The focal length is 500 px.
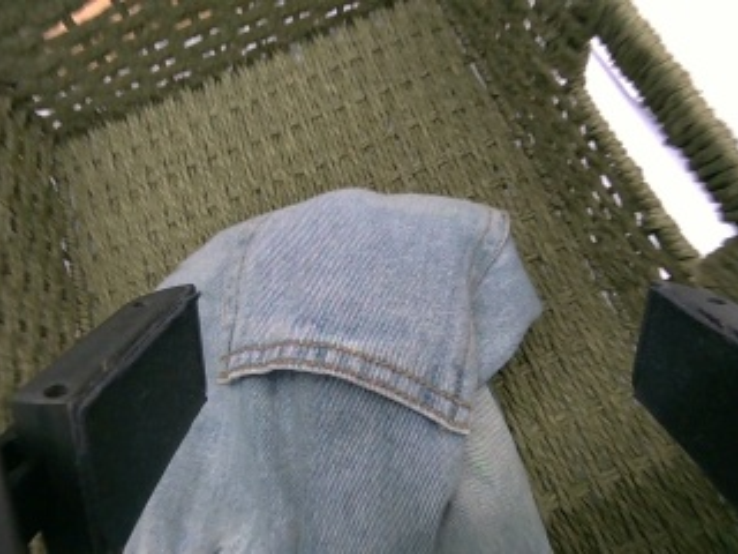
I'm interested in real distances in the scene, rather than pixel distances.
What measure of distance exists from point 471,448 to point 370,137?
0.181m

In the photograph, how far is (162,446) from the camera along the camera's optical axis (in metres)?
0.079

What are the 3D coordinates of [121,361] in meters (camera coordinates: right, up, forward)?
(-0.034, -0.012, 0.069)

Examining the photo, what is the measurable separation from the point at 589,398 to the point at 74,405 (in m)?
0.212

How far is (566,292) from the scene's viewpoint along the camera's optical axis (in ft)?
0.777

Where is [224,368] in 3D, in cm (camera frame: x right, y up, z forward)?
(-4.9, -3.1, 17.0)

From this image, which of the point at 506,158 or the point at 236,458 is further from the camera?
the point at 506,158

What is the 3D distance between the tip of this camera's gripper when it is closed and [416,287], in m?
0.045

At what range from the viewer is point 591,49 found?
0.175m

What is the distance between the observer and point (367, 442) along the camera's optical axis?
0.146 metres

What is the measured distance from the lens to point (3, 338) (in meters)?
0.206

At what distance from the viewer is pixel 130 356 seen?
0.231 ft

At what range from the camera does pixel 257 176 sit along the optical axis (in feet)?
0.919

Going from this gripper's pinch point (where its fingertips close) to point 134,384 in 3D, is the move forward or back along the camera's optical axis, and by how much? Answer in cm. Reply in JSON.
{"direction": "back", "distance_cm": 4.2}

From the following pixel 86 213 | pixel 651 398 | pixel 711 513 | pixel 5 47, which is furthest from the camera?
pixel 86 213

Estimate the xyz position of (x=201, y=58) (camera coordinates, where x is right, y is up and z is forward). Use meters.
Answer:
(-0.099, 0.129, 0.295)

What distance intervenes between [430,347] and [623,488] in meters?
0.125

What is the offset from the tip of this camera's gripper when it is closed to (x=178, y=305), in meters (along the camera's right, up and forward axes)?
(-0.042, 0.003, -0.027)

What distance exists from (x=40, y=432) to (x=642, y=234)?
0.635 feet

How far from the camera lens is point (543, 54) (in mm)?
207

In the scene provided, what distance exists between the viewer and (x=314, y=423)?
0.151m

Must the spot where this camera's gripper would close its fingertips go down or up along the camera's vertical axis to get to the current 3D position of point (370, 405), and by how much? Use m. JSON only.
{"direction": "down", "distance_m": 0.030}

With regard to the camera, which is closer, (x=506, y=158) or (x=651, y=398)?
(x=651, y=398)

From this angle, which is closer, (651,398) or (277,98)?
(651,398)

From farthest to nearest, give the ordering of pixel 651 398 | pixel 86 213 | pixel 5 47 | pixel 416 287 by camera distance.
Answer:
pixel 86 213, pixel 5 47, pixel 416 287, pixel 651 398

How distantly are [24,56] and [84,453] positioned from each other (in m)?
0.282

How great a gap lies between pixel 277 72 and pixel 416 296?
0.673 ft
